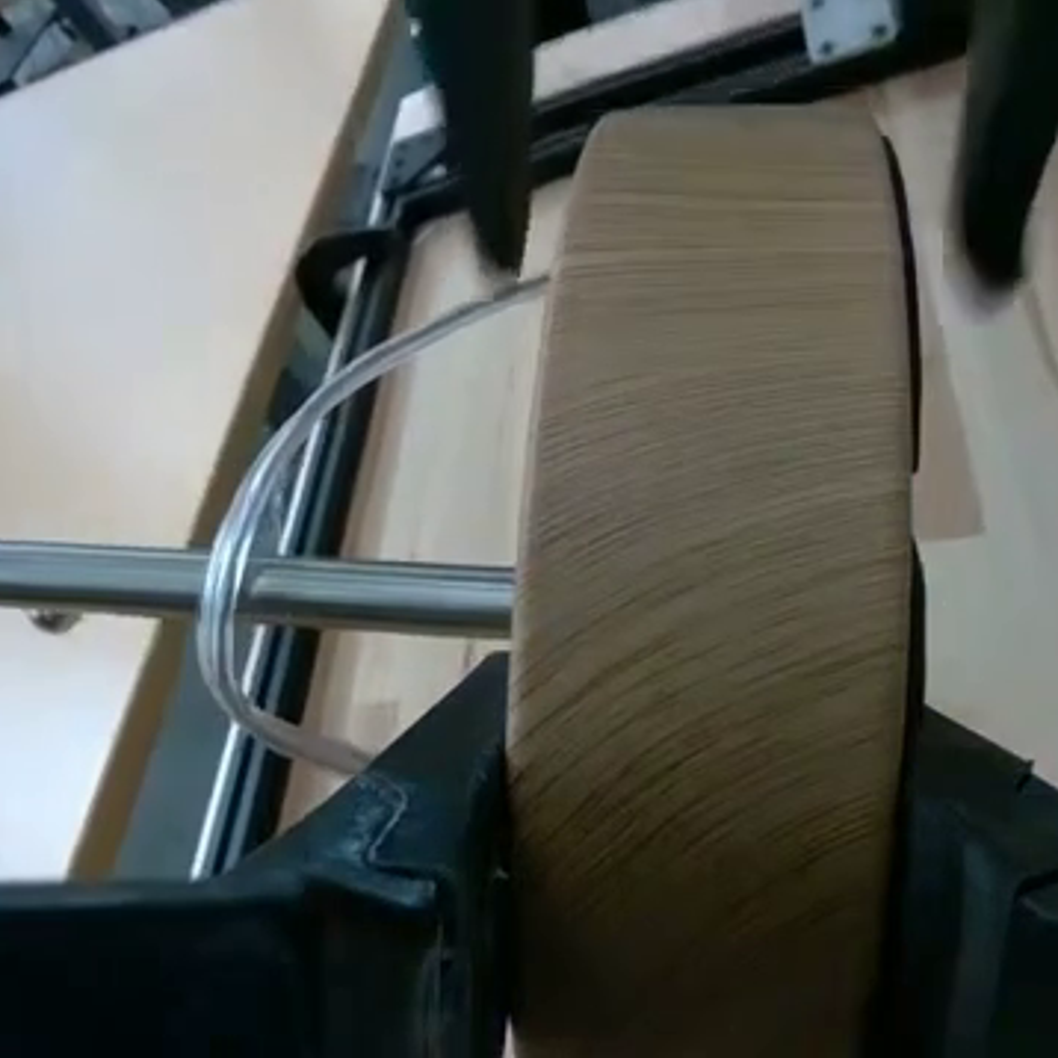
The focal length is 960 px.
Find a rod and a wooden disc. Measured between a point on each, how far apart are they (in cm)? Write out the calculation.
Rod: pixel (329, 595), depth ≈ 15.1 cm
Wooden disc: pixel (710, 678), depth ≈ 7.7 cm
Gap across the image ≈ 5.1 cm
Depth gap = 15.1 - 7.7 = 7.4 cm
Total distance = √(gap across the image² + depth gap²) = √(5.1² + 7.4²) = 9.0 cm
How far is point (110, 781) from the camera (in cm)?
52.9
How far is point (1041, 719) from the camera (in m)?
0.335
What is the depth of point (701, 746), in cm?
7.7
